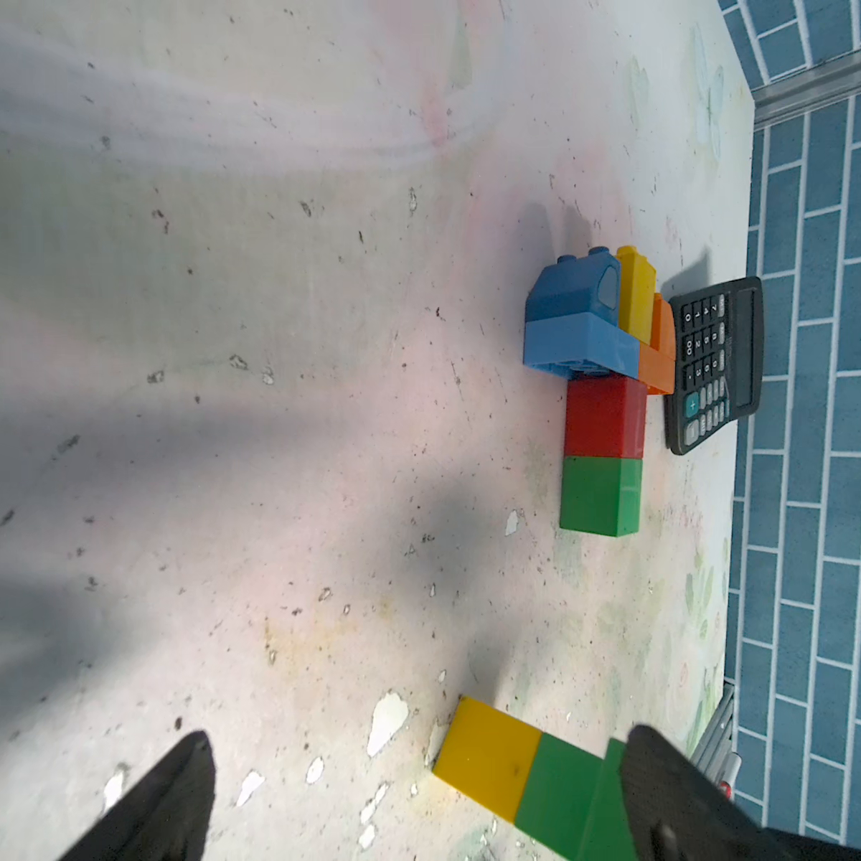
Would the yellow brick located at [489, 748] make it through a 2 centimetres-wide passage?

no

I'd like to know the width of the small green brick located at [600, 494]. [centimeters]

about 4.0 centimetres

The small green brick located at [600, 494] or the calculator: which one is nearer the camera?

the small green brick

